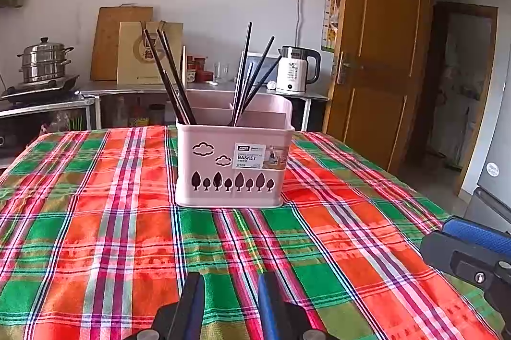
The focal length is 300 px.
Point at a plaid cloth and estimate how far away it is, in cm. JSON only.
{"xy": [70, 252], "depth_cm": 27.7}
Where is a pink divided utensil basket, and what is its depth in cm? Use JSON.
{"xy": [227, 166], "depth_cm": 36.8}
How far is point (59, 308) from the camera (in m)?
0.212
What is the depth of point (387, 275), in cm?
28.9
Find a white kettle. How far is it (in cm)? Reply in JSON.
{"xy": [291, 71], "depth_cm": 128.3}
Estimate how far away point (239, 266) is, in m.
0.292
